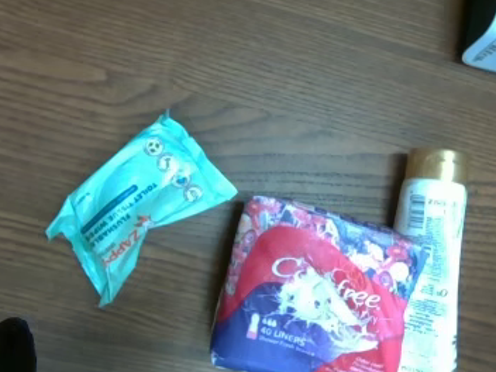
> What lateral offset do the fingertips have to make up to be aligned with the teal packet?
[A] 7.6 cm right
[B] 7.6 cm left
B
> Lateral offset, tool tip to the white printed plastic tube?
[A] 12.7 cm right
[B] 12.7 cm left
A
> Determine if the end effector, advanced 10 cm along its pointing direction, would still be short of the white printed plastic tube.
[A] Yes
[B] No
A
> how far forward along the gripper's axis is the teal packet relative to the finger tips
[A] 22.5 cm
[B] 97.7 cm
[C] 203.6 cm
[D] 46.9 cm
A
